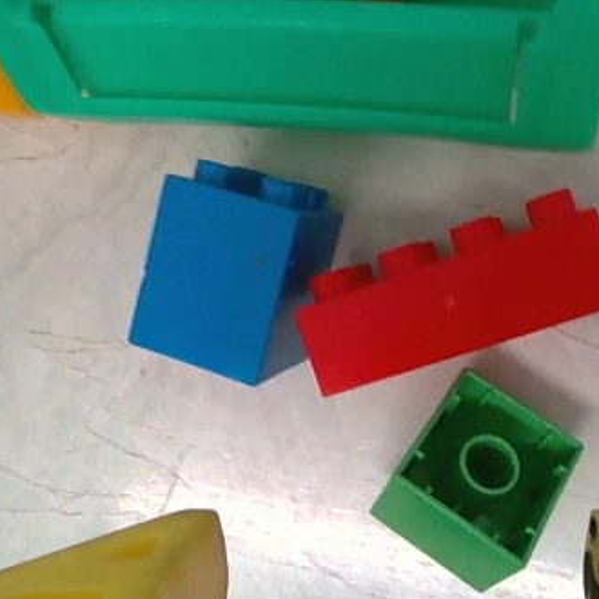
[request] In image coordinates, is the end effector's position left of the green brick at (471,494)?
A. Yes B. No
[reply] A
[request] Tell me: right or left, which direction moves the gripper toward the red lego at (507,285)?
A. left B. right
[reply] B
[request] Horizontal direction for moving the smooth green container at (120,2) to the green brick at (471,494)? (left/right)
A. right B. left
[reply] A
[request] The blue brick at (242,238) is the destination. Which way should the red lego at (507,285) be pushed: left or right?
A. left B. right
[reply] A
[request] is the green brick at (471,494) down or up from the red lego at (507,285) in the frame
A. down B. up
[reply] A
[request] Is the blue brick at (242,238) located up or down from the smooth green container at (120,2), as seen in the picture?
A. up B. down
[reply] B
